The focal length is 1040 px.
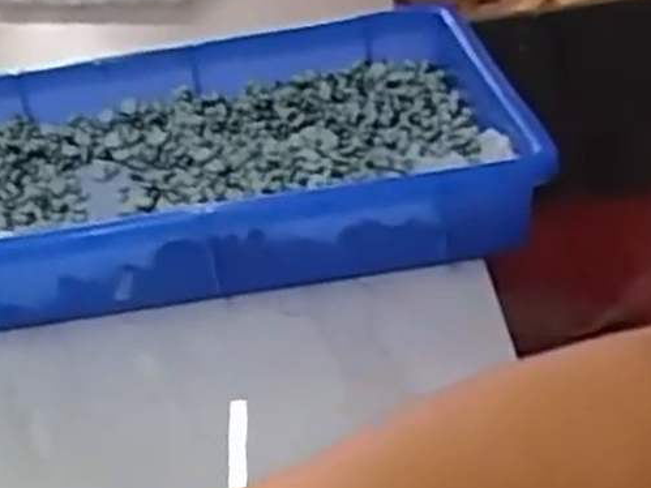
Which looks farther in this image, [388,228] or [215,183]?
[215,183]

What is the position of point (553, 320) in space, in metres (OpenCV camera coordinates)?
(0.287, 0.098, 1.353)

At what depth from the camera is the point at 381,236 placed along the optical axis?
22.26 inches

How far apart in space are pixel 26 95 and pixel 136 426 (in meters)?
0.327

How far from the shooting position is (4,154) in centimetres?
69.9

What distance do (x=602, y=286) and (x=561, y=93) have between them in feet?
1.029

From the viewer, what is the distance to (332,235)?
0.558 m

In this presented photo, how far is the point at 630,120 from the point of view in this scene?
1178 mm

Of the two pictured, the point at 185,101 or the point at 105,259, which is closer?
the point at 105,259

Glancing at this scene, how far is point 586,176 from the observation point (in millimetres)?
1225

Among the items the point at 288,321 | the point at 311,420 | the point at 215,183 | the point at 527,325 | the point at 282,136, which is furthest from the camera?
the point at 527,325

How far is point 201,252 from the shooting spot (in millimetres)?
551

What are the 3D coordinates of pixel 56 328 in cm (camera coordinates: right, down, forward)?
(-14.7, 4.6, 55.8)

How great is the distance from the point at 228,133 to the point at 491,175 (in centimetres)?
23.3

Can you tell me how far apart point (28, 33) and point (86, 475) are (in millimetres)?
660

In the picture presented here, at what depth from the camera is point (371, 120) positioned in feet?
2.358

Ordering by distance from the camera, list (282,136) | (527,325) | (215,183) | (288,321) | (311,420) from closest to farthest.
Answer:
(311,420), (288,321), (215,183), (282,136), (527,325)

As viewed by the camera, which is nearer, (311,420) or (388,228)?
(311,420)

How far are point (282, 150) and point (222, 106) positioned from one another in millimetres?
75

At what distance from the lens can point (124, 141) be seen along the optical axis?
72.1 cm

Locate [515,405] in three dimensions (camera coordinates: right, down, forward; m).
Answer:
(0.061, 0.053, 0.344)

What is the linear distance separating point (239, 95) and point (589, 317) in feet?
2.525

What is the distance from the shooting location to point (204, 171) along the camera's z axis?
66.8 centimetres
